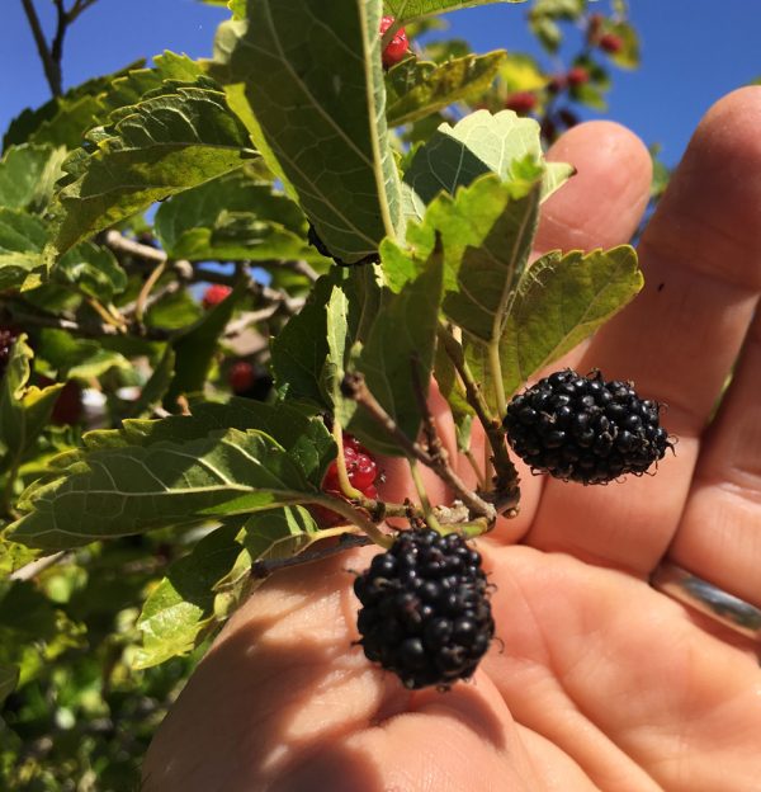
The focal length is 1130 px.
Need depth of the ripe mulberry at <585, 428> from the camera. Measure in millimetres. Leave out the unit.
168
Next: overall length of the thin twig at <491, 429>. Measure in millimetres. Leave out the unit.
30
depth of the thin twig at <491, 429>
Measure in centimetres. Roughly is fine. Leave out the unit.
17
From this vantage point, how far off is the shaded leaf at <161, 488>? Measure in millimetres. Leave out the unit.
154
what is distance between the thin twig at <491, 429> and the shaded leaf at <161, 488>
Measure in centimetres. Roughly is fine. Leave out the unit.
5
